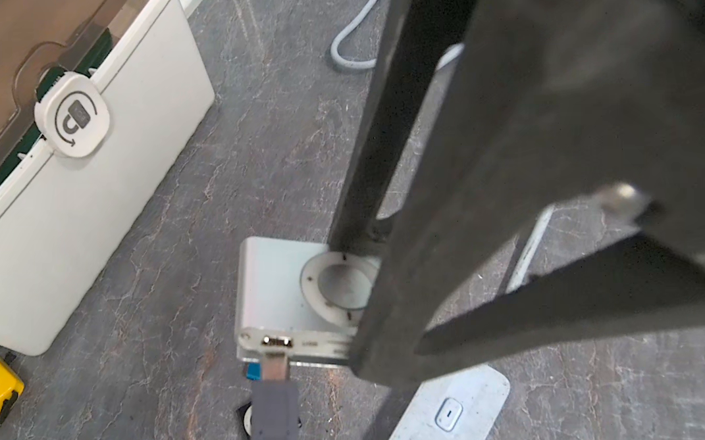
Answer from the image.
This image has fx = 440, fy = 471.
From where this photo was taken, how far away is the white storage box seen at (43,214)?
296 mm
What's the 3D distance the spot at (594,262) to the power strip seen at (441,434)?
215 mm
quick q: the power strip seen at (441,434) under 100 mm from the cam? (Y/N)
N
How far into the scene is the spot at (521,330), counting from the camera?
86 mm
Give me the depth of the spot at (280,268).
109 mm
